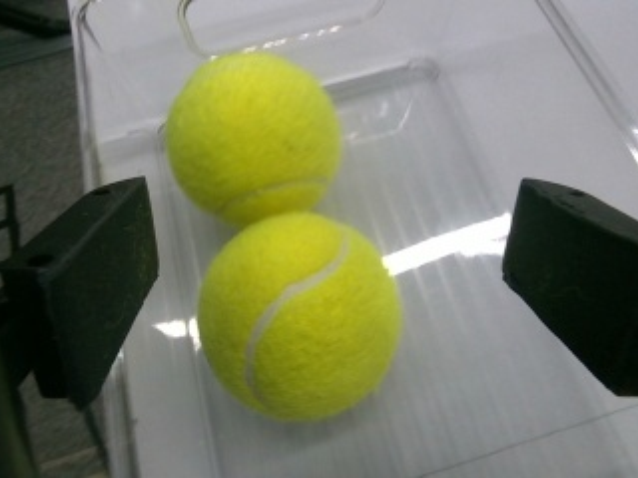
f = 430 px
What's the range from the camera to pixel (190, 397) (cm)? 17.3 cm
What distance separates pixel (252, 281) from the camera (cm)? 13.0 cm
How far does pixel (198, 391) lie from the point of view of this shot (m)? 0.174 m
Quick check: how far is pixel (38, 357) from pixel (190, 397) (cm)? 11.5 cm
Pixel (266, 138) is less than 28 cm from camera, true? yes
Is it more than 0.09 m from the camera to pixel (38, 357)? no
